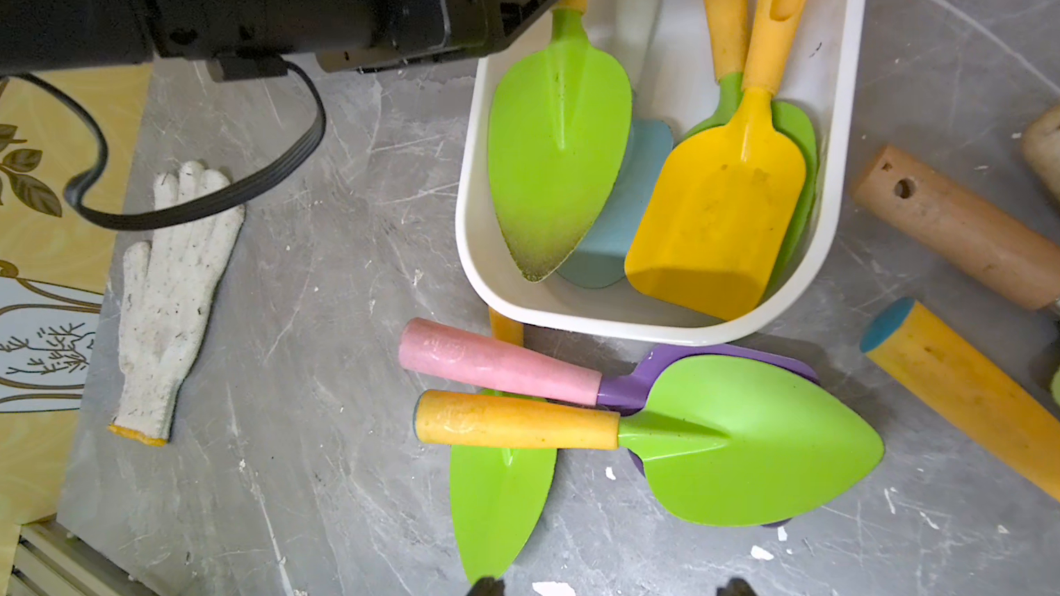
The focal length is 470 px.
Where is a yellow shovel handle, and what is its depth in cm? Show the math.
Location: (516, 419)
Edge pixels: (416, 415), (619, 432)
Size in pixels = sqrt((619 - 416)**2 + (432 - 415)**2) = 204 px
Real size ~ 9.9 cm
Depth = focal length * real size / size in pixels = 470 * 9.9 / 204 = 22.8 cm
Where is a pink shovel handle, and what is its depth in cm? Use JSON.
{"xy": [499, 363], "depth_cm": 23.3}
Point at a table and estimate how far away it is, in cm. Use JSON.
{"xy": [325, 321], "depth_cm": 34.4}
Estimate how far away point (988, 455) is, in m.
0.187
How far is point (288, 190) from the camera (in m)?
0.378
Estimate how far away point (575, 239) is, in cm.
21.4
